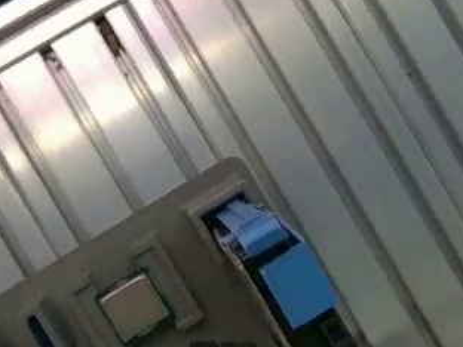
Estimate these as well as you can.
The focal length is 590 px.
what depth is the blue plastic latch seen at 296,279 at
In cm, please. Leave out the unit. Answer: 21.8
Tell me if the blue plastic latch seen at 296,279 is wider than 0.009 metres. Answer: Yes
